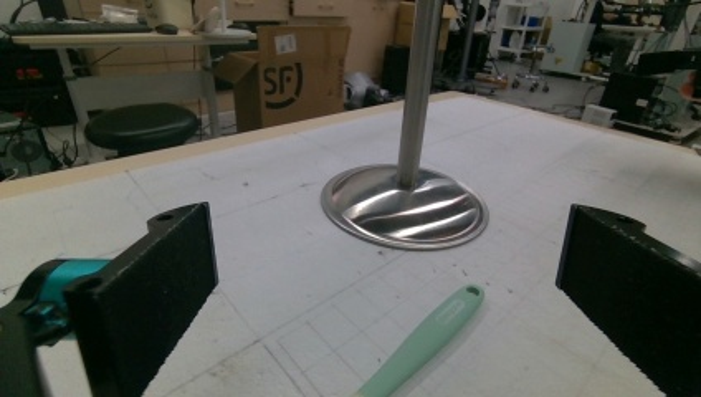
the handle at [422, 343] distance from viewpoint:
0.19 m
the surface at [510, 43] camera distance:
5.00 m
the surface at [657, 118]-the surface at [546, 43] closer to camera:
the surface at [657, 118]
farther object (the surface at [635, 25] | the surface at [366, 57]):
the surface at [635, 25]
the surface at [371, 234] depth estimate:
0.27 m
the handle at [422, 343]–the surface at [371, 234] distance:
0.10 m
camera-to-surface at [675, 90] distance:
2.78 m
